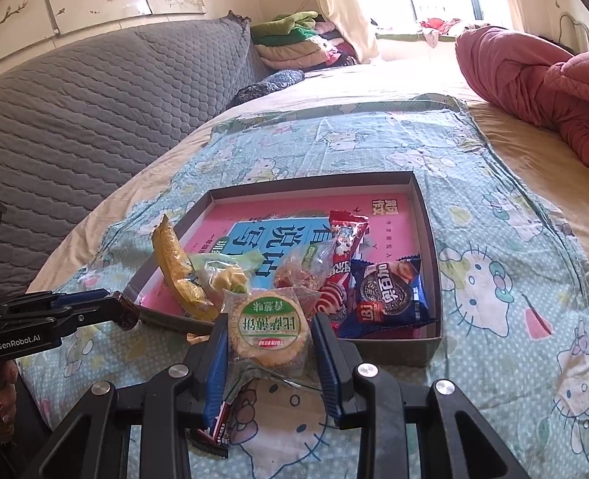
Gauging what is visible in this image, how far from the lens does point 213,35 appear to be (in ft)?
3.593

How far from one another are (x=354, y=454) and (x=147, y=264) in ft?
0.950

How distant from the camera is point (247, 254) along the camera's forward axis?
291 mm

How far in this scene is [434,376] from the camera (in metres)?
0.146

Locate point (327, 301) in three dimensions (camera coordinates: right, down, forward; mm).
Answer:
(25, 47, 197)

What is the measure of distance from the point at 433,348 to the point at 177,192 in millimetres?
511

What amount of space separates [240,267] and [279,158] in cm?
31.1

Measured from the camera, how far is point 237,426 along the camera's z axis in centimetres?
15.0

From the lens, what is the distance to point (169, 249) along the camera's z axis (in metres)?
0.231

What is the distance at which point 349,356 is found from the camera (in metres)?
0.087

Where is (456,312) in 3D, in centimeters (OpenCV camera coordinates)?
(13.2, 5.7, 17.9)

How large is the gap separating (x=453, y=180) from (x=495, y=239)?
4.79 inches

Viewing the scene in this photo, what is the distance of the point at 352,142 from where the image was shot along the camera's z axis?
0.476 m

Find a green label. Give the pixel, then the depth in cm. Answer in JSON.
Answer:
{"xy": [271, 334], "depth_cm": 10.2}

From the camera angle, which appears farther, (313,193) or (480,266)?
(313,193)

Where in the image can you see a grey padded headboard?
[62,123]

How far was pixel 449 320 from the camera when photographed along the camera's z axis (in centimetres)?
17.5

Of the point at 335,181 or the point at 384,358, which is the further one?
the point at 335,181

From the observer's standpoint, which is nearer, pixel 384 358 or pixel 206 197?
pixel 384 358
